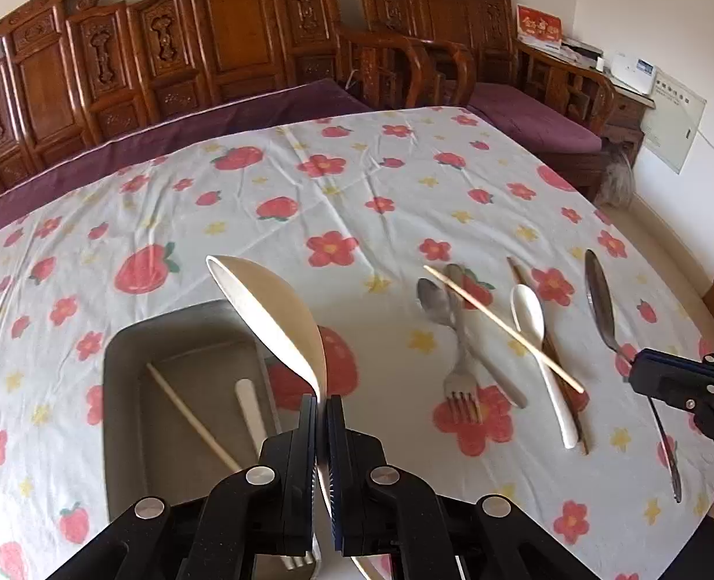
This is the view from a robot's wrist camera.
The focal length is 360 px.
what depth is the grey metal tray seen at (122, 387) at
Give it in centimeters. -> About 22.5 cm
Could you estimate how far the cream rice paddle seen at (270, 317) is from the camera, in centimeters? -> About 13.2 cm
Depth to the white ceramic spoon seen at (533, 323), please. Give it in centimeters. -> About 30.5 cm
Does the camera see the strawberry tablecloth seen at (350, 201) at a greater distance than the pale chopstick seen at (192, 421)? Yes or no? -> Yes
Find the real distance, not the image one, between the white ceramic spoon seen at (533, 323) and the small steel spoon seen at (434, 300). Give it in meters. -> About 0.098 m
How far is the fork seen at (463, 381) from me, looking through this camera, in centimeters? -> About 27.3 cm
